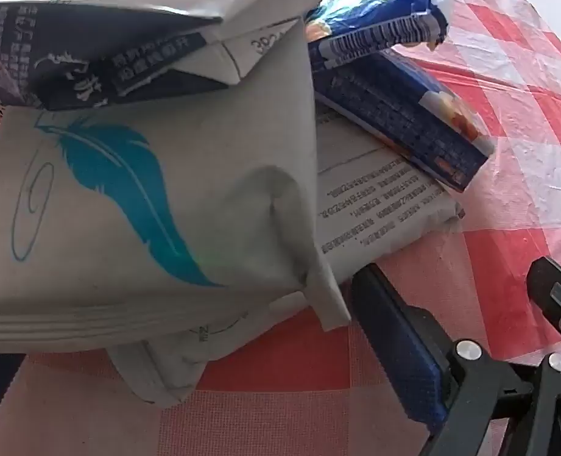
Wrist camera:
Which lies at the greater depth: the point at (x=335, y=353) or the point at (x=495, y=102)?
The point at (x=495, y=102).
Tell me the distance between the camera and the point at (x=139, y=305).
About 2.7 inches.
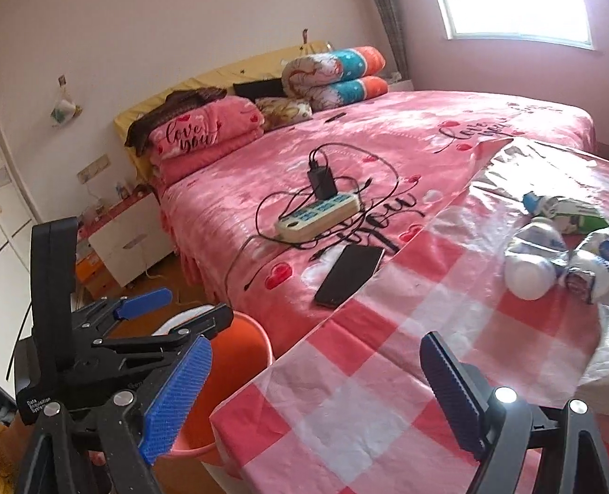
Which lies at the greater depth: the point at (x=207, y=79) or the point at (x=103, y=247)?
The point at (x=207, y=79).
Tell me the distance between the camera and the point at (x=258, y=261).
About 21.0 inches.
